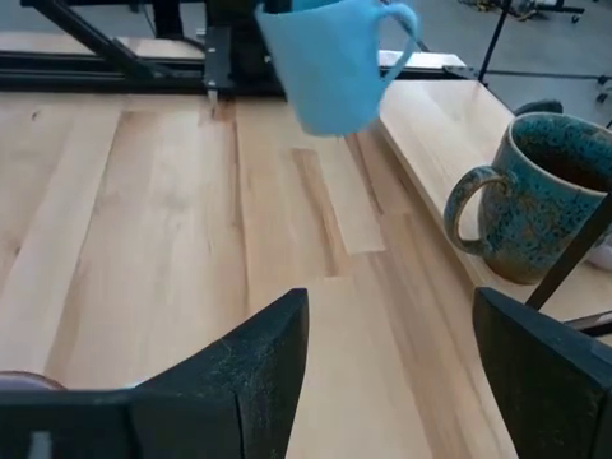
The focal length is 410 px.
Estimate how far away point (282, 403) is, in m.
0.080
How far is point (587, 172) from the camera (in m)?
0.324
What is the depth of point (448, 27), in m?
3.449
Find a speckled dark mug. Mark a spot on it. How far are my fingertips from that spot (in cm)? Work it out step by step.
Where the fingertips would meet: pixel (396, 302), depth: about 10.9 cm
Speckled dark mug: pixel (561, 157), depth: about 33.1 cm
Ahead = object depth - fingertip depth = 33.1 - 10.9 = 22.2 cm
Right of the fingertips: about 15.5 cm
Down from the fingertips: about -7.9 cm
Distance = sqrt(ahead^2 + right^2 + down^2) = sqrt(22.2^2 + 15.5^2 + (-7.9)^2) = 28.2 cm
